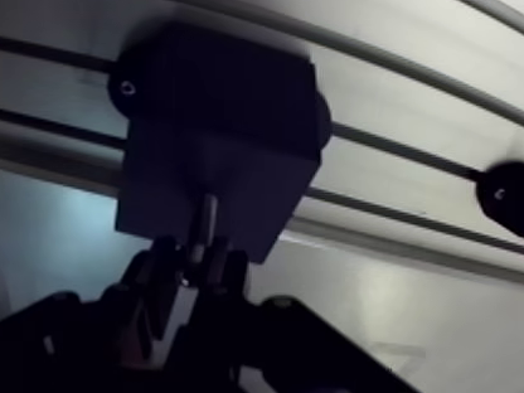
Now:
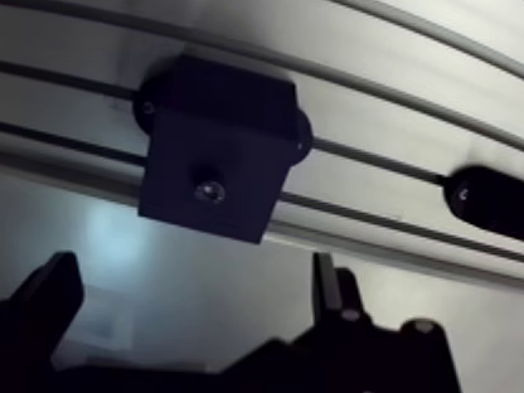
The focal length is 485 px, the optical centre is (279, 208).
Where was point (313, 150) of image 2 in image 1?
[332, 137]
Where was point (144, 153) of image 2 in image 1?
[122, 135]
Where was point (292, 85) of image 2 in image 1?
[311, 63]
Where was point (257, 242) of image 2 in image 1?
[261, 257]
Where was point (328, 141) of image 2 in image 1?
[349, 128]
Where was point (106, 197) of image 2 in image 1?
[80, 186]
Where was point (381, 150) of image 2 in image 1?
[410, 140]
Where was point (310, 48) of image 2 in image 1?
[335, 16]
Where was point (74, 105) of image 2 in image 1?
[39, 78]
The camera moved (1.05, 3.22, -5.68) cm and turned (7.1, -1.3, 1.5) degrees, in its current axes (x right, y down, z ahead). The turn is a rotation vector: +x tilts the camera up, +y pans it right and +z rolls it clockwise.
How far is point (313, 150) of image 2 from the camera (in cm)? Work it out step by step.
Match in image 1: (332, 137)
Lens distortion: small
With the camera's turn undone = (332, 137) rotated by (-7.1, 1.3, -1.5) degrees = (341, 196)
Disparity in y = 196 - 150 = 46 px
Pixels from centre = 196 - 208 = -12 px
Depth = (focal length * move down - pixels from centre * move ahead) / disparity = (485 * 3.22 - (-12) * (-5.68)) / 46 = (1561.7 - 68.16) / 46 = 1493.54 / 46 = 32.5 cm
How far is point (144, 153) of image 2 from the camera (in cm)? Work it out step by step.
Match in image 1: (122, 135)
Lens distortion: too large to triangulate
Estimated depth ~ 32.8 cm
